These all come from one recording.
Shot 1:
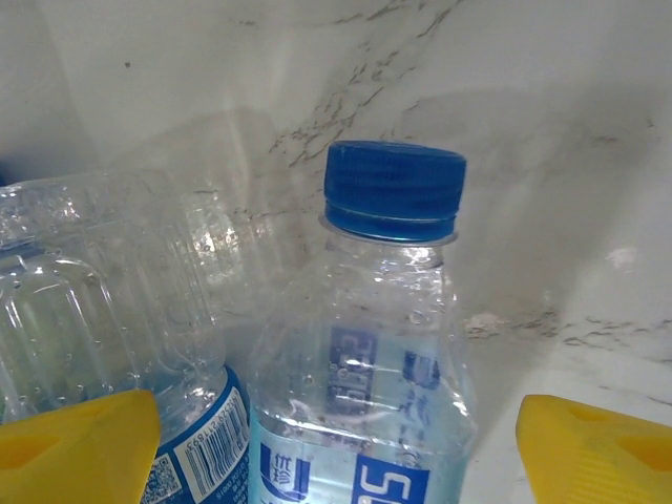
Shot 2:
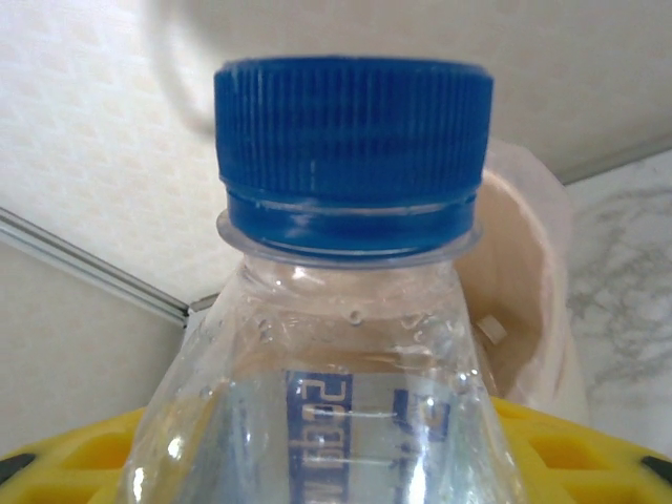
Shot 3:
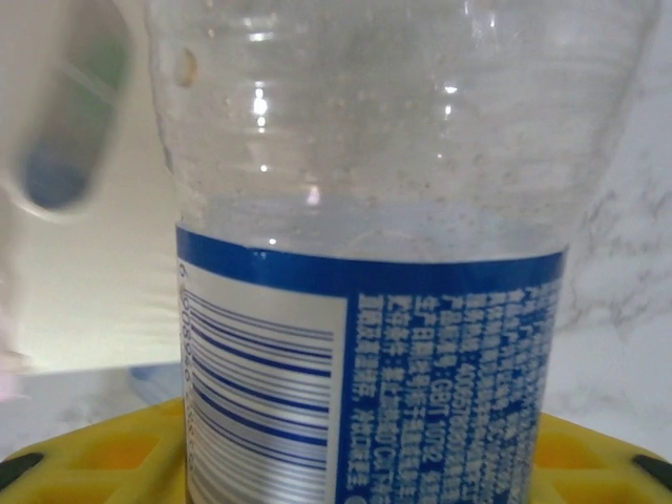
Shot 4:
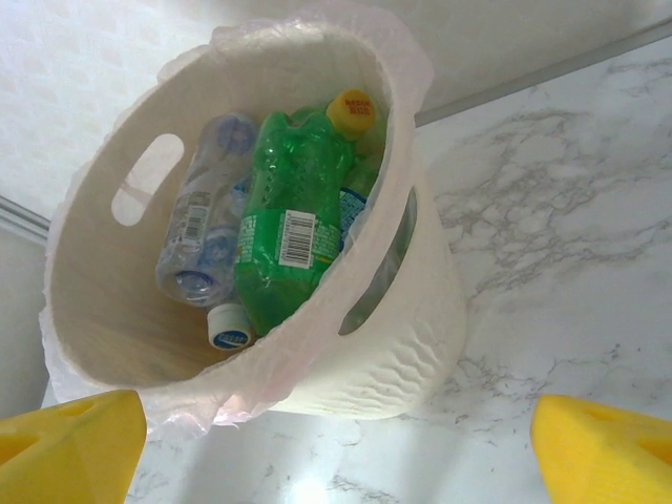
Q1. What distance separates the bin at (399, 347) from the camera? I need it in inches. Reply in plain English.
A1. The bin at (399, 347) has a depth from the camera of 10.9 in.

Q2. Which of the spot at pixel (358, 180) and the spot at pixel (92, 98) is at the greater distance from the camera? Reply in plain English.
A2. Measured from the camera, the farther of the spot at pixel (358, 180) and the spot at pixel (92, 98) is the spot at pixel (92, 98).

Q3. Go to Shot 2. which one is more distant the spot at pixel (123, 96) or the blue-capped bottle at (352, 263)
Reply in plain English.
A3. Between the blue-capped bottle at (352, 263) and the spot at pixel (123, 96), the one that lies farther from the camera is the spot at pixel (123, 96).

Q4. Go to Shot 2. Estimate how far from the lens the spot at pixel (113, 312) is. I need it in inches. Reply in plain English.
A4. The camera is separated from the spot at pixel (113, 312) by 33.8 in.

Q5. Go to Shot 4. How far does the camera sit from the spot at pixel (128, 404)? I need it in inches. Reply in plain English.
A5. In camera coordinates, the spot at pixel (128, 404) has a depth of 3.5 in.

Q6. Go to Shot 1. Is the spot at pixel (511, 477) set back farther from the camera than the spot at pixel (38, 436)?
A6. yes

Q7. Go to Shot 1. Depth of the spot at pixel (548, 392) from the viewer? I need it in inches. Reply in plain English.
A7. The spot at pixel (548, 392) is at a depth of 5.3 in.

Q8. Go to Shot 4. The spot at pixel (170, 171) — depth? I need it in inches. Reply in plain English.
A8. Judging by eye, the spot at pixel (170, 171) is 14.5 in from the camera.

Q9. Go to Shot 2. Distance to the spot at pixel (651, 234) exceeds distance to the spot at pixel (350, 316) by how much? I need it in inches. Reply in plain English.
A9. The range offset of the spot at pixel (651, 234) beyond the spot at pixel (350, 316) is 12.8 in.

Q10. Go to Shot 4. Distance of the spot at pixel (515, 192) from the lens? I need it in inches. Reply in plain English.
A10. The depth of the spot at pixel (515, 192) is 19.0 in.

